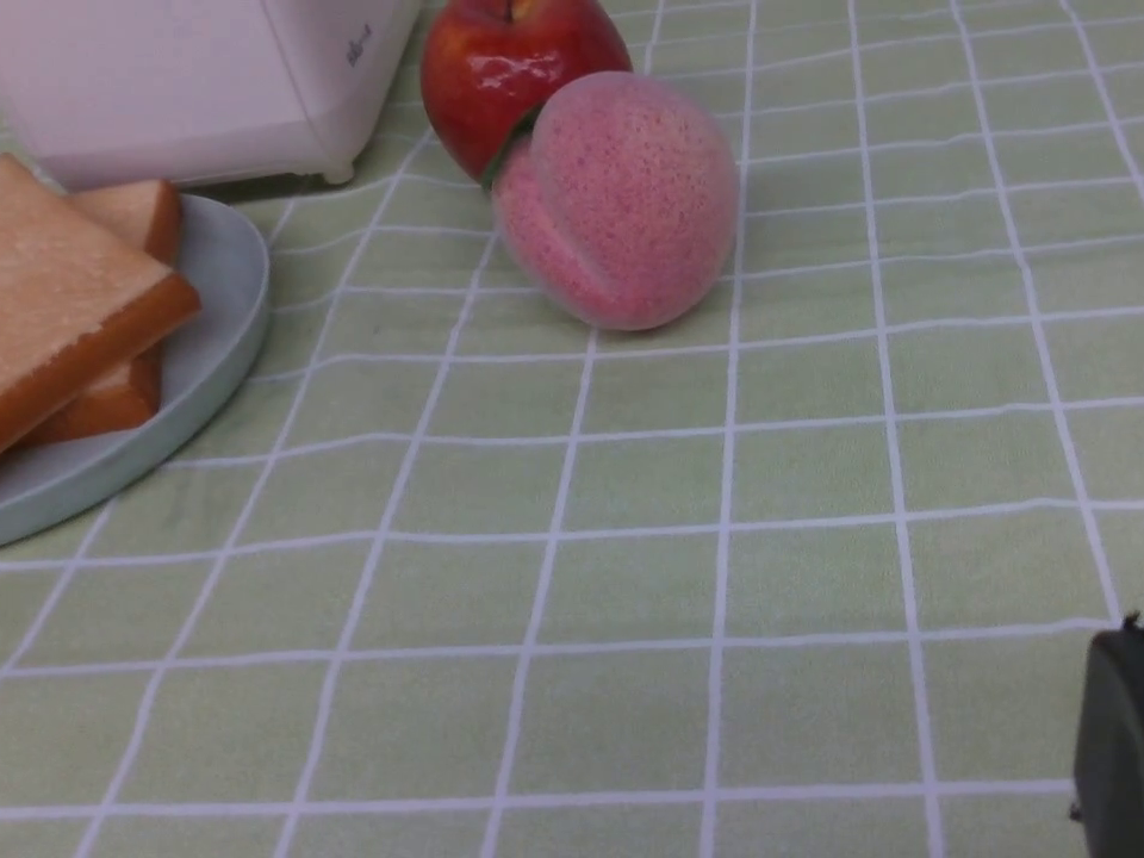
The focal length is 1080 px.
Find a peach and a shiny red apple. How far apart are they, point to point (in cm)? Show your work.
Peach: at (614, 194), depth ≈ 32.5 cm
Shiny red apple: at (508, 45), depth ≈ 38.9 cm
Gap across the image ≈ 8.2 cm
Depth gap = 38.9 − 32.5 = 6.4 cm
Straight-line distance = √(gap across the image² + depth gap²) = √(8.2² + 6.4²) = 10.4 cm
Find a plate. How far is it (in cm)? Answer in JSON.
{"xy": [53, 480], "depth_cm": 32.5}
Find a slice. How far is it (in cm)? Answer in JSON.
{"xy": [63, 299], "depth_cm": 35.6}
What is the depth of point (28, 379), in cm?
33.8
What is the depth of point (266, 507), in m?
0.330
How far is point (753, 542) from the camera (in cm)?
29.7
